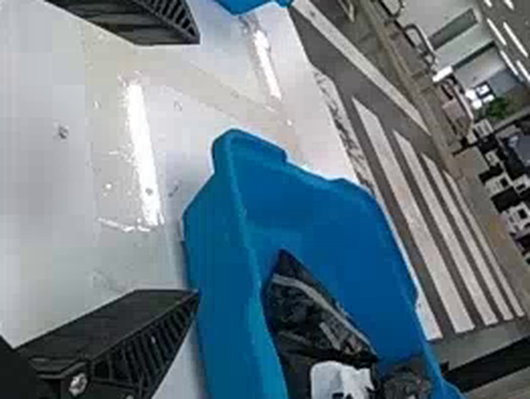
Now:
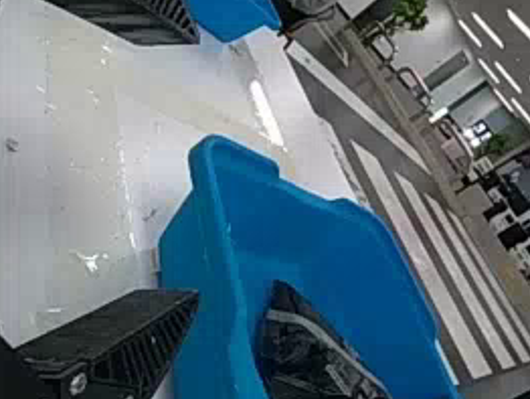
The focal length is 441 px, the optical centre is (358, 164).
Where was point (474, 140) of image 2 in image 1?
[476, 102]
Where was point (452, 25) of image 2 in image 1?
out of view
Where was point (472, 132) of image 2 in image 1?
[474, 94]
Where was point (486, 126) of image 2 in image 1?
[489, 88]
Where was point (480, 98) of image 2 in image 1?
[486, 59]
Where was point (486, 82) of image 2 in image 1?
[493, 42]
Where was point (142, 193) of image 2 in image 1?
[166, 171]
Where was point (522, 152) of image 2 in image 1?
[523, 117]
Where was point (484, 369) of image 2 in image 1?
[467, 324]
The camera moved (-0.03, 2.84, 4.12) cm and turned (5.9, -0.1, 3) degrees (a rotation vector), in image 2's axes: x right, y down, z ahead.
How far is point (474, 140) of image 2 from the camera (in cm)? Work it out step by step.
Same point in image 1: (476, 102)
Lens distortion: small
Without the rotation = (476, 102) rotated by (-5.9, 0.1, -3) degrees = (473, 142)
Shift in y = 142 - 140 = 2 px, too small to triangulate
Estimated depth: about 778.4 cm
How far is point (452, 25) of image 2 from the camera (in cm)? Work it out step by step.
Same point in image 1: out of view, so can't triangulate
Estimated depth: about 742.6 cm
